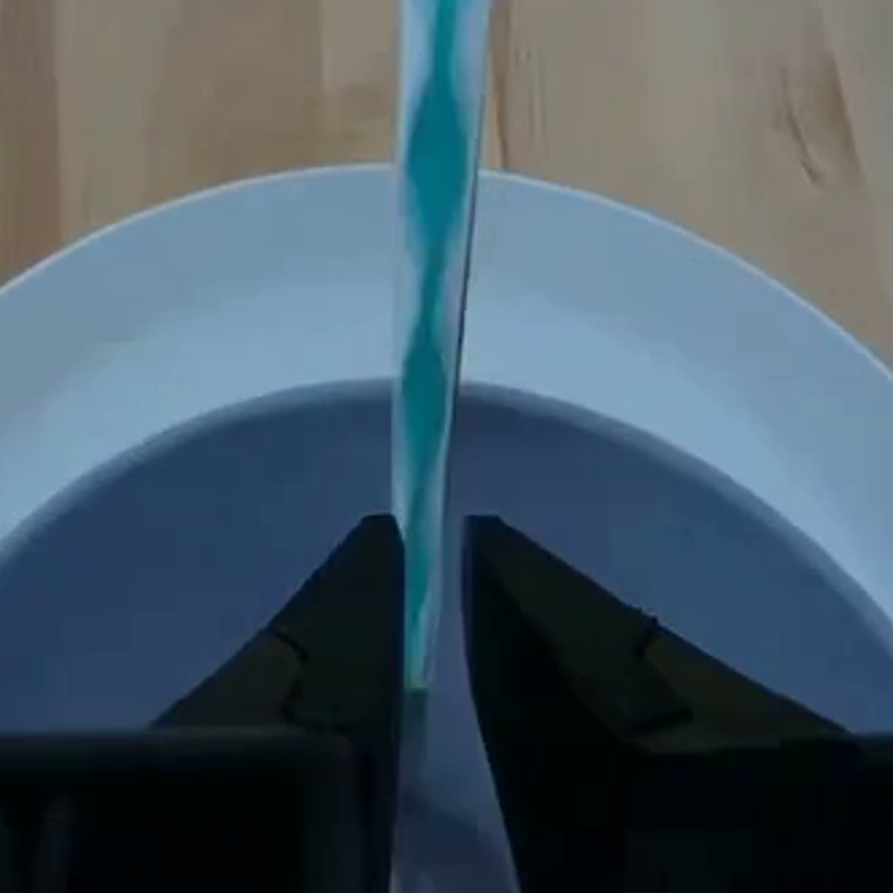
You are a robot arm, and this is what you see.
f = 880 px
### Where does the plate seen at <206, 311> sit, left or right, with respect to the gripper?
left

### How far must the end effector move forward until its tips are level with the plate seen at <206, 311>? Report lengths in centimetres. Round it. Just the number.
10

